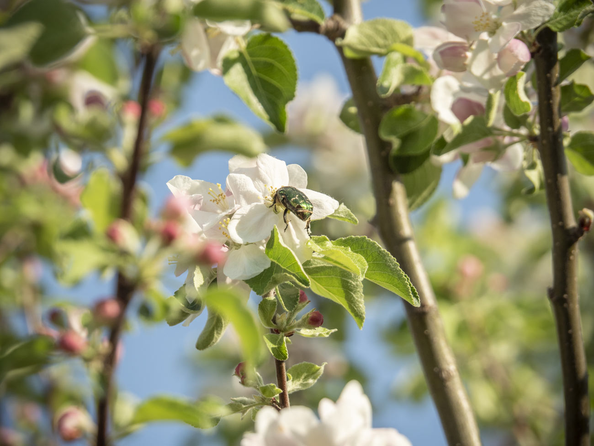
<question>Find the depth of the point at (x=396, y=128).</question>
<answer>Depth: 37.5 cm.</answer>
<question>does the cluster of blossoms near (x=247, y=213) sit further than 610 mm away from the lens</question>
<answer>Nope.</answer>
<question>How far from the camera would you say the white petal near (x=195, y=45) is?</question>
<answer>Roughly 37.5 cm.</answer>
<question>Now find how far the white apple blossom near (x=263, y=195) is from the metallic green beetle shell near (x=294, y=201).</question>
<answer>I get 1.8 cm.</answer>
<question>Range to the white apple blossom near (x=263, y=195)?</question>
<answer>Depth: 31.5 cm.</answer>
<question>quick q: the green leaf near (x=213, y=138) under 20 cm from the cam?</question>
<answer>Nope.</answer>
